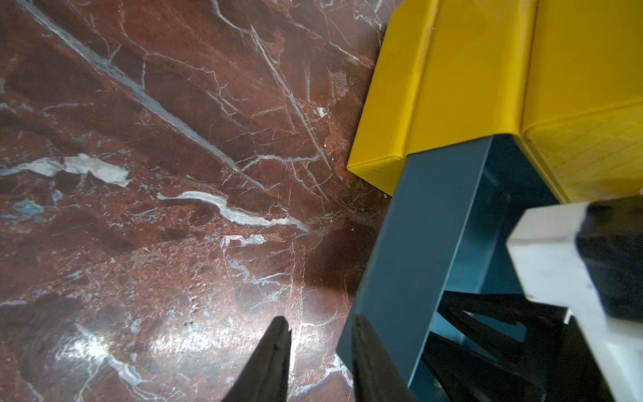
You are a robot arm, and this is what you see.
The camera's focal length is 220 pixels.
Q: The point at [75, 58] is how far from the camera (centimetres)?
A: About 14.0cm.
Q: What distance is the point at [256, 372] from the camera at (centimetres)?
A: About 6.5cm.
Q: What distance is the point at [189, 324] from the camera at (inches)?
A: About 6.7in.
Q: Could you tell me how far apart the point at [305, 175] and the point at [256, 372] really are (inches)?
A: About 6.8in.
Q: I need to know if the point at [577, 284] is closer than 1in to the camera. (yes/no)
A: No.
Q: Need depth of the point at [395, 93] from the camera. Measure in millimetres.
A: About 212mm.
